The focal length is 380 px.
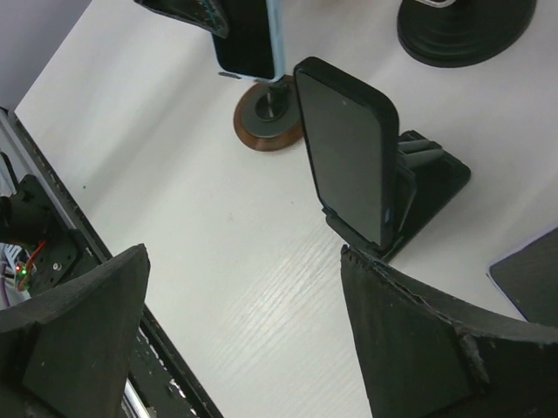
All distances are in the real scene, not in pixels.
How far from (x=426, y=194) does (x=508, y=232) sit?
0.217 feet

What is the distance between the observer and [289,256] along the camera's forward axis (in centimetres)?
37.2

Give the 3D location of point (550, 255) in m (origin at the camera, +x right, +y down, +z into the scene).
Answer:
(0.150, 0.026, 0.221)

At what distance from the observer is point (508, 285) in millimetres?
272

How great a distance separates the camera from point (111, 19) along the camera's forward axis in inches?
23.00

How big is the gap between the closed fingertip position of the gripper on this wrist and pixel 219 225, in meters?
0.27

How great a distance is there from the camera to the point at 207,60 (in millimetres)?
480

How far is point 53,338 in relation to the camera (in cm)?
7.2

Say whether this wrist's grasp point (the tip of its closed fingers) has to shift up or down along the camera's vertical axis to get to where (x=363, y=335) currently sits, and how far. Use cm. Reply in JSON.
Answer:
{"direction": "down", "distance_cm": 2.3}

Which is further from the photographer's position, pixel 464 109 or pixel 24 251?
pixel 24 251

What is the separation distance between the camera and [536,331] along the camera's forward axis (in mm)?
71

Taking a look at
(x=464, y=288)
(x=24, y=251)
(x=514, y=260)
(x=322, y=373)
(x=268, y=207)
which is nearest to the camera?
(x=514, y=260)

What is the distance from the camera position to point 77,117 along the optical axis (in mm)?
557

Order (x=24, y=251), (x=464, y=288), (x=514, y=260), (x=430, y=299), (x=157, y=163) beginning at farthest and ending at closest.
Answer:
(x=24, y=251) → (x=157, y=163) → (x=464, y=288) → (x=514, y=260) → (x=430, y=299)

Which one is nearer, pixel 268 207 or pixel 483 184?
pixel 483 184

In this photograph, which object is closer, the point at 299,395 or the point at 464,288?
the point at 464,288

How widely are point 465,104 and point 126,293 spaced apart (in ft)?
1.10

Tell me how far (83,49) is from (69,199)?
0.26 metres

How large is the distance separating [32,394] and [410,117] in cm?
36.1

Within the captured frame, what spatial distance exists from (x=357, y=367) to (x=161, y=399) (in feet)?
0.69

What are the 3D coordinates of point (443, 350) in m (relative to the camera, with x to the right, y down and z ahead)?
(0.031, 0.027, 0.074)

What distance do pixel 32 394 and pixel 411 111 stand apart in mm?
364

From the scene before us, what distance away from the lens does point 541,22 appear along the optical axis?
0.34m

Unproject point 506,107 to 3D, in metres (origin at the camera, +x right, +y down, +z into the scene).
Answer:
(0.191, -0.086, 0.333)

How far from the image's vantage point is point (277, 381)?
0.35 metres

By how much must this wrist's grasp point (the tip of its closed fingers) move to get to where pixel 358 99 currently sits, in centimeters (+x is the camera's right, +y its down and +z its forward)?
(5.4, -7.3, 4.7)

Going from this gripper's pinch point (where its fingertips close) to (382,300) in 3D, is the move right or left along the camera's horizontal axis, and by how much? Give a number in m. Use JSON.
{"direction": "right", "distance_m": 0.042}
